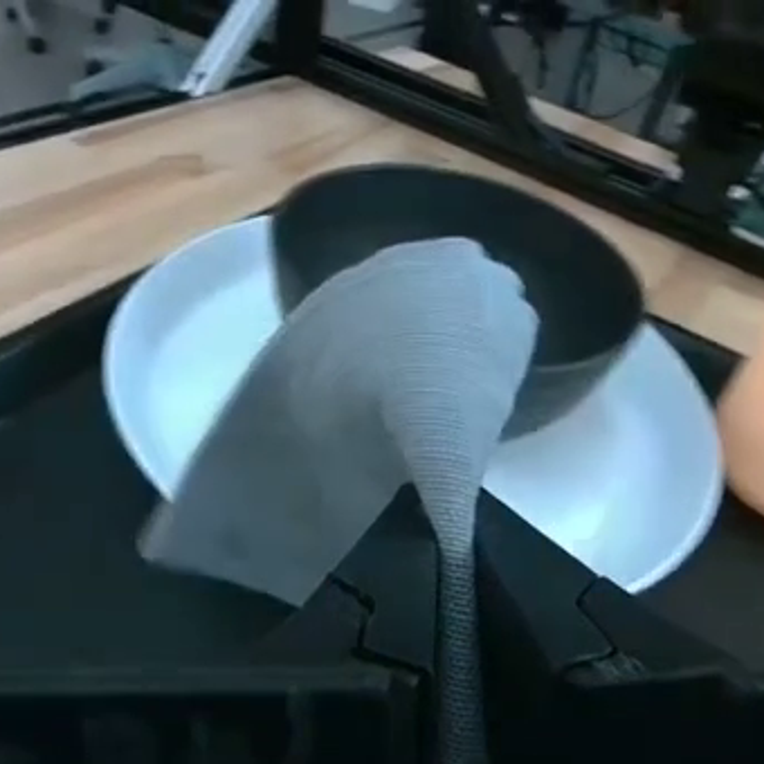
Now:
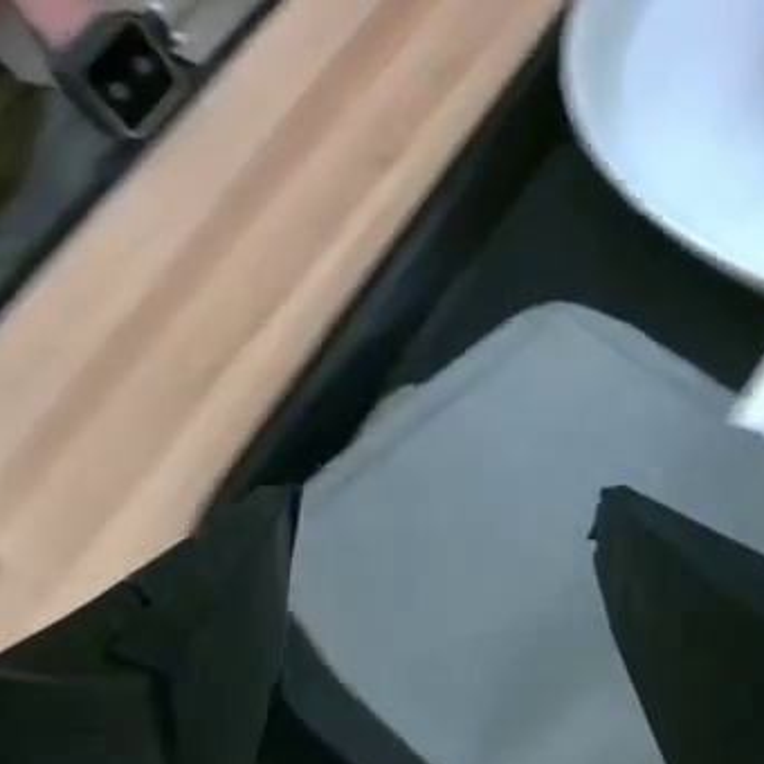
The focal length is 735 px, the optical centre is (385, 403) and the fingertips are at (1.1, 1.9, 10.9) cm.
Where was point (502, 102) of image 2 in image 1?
[55, 318]
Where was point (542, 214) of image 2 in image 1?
[53, 419]
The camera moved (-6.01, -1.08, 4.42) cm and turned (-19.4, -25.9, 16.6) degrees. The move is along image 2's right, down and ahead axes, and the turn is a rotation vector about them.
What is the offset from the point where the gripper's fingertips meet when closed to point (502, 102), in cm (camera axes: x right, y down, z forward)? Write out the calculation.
Match in image 1: (55, 318)
Lens distortion: small
With the camera's turn undone = (55, 318) rotated by (19.4, 25.9, -16.6) degrees = (348, 120)
Disparity in x = 348 - 502 = -154 px
Pixels from centre = 348 - 385 = -37 px
Depth = (focal length * move right - pixels from centre * move ahead) / disparity = (735 * (-6.01) - (-37) * 4.42) / (-154) = (-4417.35 - (-163.54)) / (-154) = -4253.81 / (-154) = 27.6 cm
Right of the camera = (x - centre x) * depth / focal length = (502 - 385) * 27.6 / 735 = 4.4 cm
Down from the camera = (y - centre y) * depth / focal length = (102 - 403) * 27.6 / 735 = -11.3 cm
From the fingertips = (right, down, depth) - fingertips = (4.4, -11.3, 27.6) - (1.1, 1.9, 10.9) = (3.3, -13.2, 16.7) cm
Between the fingers? no
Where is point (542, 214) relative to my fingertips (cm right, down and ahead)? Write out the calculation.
Match in image 1: (53, 419)
Lens distortion: small
With the camera's turn undone = (53, 419) rotated by (19.4, 25.9, -16.6) degrees = (381, 216)
Disparity in x = 381 - 542 = -161 px
Pixels from centre = 381 - 385 = -4 px
Depth = (focal length * move right - pixels from centre * move ahead) / disparity = (735 * (-6.01) - (-4) * 4.42) / (-161) = (-4417.35 - (-17.68)) / (-161) = -4399.67 / (-161) = 27.3 cm
Right of the camera = (x - centre x) * depth / focal length = (542 - 385) * 27.3 / 735 = 5.8 cm
Down from the camera = (y - centre y) * depth / focal length = (214 - 403) * 27.3 / 735 = -7.0 cm
From the fingertips = (right, down, depth) - fingertips = (5.8, -7.0, 27.3) - (1.1, 1.9, 10.9) = (4.7, -8.9, 16.4) cm
Between the fingers? no
